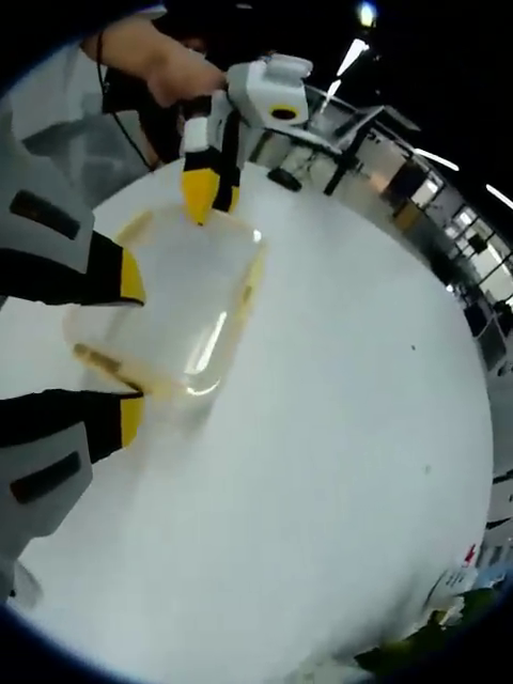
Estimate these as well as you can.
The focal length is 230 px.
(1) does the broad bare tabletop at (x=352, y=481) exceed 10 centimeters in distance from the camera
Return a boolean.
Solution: true
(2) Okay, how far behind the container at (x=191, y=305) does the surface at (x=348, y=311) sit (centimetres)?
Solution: approx. 11 centimeters
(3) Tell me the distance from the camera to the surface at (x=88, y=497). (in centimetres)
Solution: approx. 11 centimeters
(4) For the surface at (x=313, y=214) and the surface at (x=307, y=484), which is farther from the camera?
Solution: the surface at (x=313, y=214)
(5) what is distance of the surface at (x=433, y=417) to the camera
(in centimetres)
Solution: approx. 27 centimeters
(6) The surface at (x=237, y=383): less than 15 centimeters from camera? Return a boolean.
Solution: false
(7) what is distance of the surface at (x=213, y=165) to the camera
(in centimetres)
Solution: approx. 14 centimeters
